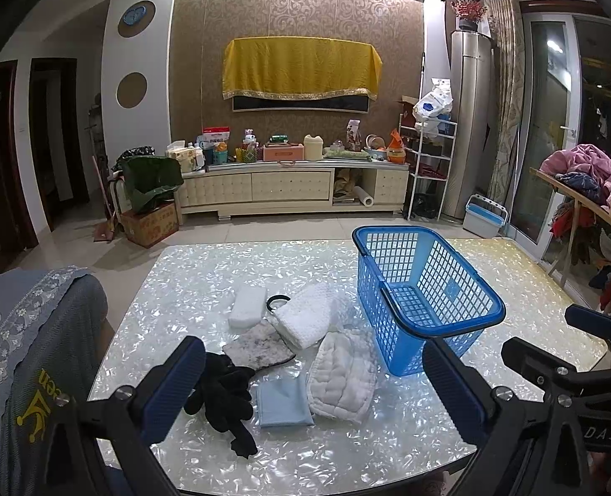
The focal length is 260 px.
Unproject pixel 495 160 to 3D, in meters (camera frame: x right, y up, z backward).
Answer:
(1.572, 0.759, -1.617)

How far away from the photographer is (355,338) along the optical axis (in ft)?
1.288

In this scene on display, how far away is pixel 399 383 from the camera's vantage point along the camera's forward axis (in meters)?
0.322

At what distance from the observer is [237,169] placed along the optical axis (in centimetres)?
158.8

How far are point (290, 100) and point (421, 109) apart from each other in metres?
0.943

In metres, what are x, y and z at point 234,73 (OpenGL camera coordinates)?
(-0.511, 1.255, -1.487)

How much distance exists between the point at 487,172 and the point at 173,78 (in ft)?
8.828

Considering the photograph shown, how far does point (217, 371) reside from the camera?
0.299 metres

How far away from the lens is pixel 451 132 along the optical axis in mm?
1562

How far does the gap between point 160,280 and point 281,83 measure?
5.423 ft

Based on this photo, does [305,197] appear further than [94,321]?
Yes

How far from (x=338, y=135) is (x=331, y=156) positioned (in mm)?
307

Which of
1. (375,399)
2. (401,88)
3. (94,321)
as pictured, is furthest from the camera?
(401,88)

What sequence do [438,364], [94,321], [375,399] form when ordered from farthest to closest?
[94,321]
[375,399]
[438,364]

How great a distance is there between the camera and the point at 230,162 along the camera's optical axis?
1.622m

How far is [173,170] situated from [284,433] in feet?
4.865

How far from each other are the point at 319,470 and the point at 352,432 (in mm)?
69

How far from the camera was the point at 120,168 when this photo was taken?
1289 mm

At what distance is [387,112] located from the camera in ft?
5.867

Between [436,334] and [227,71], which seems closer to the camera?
[436,334]

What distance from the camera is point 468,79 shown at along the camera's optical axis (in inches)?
53.78

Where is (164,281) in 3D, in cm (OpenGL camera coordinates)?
(-32.3, -7.2, -52.0)
